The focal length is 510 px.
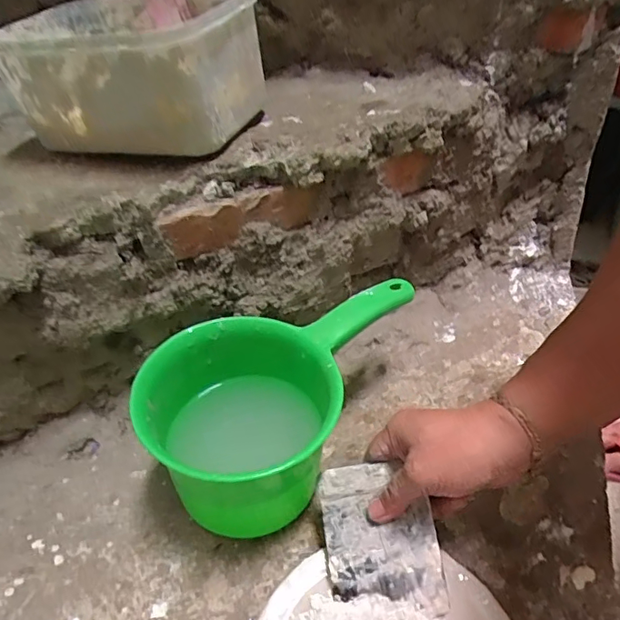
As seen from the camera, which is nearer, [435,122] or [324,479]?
[324,479]

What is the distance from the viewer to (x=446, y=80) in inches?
19.60

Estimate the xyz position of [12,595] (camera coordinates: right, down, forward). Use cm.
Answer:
(-21.8, 21.0, 37.2)

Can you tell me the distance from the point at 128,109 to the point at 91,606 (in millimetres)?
362

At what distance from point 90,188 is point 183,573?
0.988ft

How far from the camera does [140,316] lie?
1.410 feet

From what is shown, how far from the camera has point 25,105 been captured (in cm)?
42.5

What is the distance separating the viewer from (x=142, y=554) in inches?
15.40

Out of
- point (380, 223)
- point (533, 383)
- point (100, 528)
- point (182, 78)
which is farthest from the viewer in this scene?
point (380, 223)

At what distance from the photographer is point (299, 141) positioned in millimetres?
431

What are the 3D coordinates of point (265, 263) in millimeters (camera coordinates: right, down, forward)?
(-39, -41, 457)

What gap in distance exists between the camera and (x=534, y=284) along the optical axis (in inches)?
23.57

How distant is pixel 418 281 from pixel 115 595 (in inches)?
16.30

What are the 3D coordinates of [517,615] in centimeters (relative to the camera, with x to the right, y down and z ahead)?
(14.7, 21.6, 34.1)

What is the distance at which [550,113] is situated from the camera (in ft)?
1.70

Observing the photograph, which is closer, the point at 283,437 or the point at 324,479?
the point at 324,479

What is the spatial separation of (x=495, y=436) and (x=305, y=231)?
0.24 metres

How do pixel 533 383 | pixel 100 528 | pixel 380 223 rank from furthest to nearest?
pixel 380 223 → pixel 100 528 → pixel 533 383

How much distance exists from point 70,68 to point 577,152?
1.583 ft

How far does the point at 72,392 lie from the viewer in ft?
1.48

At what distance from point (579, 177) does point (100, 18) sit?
50.7 cm

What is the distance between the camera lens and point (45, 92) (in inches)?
15.96
